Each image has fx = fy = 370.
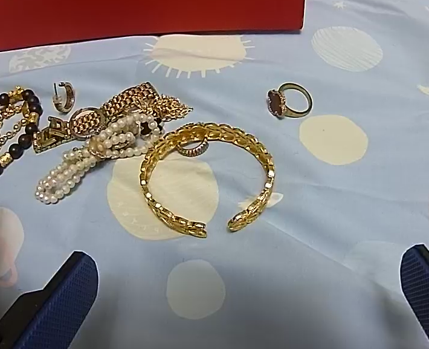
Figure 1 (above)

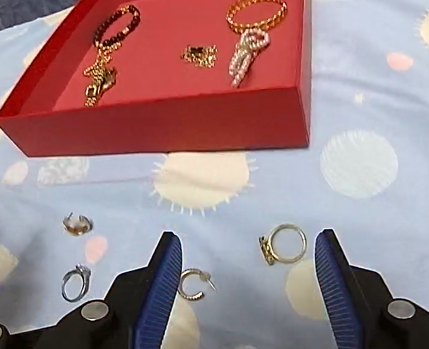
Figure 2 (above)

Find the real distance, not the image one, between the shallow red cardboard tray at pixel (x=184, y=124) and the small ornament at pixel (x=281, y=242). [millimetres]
89 millimeters
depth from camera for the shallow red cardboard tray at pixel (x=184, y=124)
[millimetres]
221 millimeters
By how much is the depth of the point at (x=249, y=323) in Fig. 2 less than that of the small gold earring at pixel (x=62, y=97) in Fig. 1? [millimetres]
39 millimeters
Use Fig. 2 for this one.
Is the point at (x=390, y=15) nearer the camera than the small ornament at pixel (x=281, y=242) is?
no
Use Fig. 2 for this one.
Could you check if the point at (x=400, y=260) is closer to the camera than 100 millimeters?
no
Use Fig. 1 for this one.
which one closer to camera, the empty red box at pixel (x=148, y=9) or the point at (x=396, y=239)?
the point at (x=396, y=239)
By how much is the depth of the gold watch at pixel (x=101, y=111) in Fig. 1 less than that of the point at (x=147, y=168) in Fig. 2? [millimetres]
51 millimeters
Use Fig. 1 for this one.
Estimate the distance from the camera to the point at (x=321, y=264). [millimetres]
142 millimeters
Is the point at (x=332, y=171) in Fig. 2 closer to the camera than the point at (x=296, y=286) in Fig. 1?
no
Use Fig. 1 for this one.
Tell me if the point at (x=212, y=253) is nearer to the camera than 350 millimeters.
yes
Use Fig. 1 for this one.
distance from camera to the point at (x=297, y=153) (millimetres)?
175 millimeters
